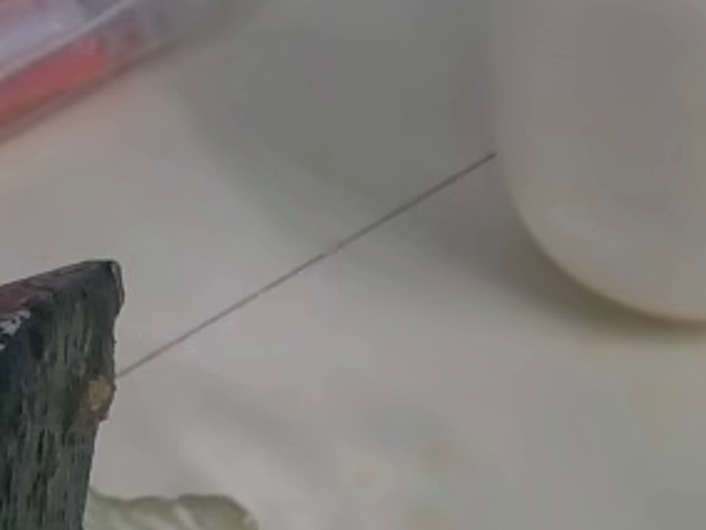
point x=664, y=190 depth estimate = 23.9 centimeters
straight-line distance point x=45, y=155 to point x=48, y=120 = 2.1 centimeters
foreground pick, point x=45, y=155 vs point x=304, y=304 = point x=304, y=304
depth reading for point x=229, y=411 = 28.6 centimeters
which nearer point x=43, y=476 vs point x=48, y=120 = point x=43, y=476
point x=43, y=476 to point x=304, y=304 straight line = 22.9 centimeters
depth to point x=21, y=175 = 36.7 centimeters
